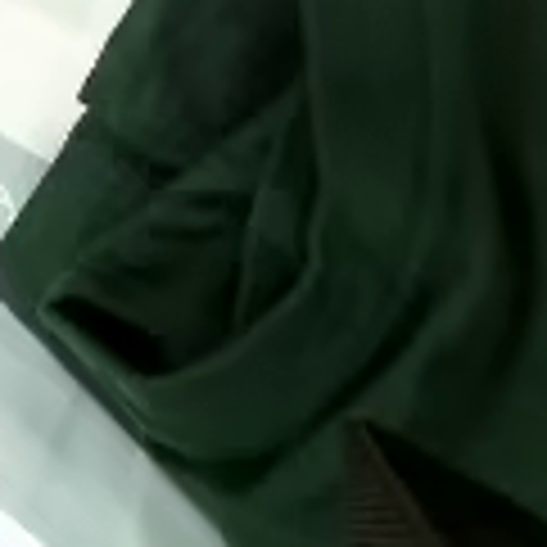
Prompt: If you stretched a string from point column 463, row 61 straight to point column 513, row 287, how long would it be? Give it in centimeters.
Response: The distance is about 5.2 cm.

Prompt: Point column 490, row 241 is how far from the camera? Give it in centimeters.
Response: Point column 490, row 241 sits about 23.7 cm away.

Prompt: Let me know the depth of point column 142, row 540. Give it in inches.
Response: The camera is 11.8 in from point column 142, row 540.

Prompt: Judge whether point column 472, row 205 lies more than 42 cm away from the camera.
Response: No

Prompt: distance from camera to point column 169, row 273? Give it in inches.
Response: Point column 169, row 273 sits about 10.4 in away.

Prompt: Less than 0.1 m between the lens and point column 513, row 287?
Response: No

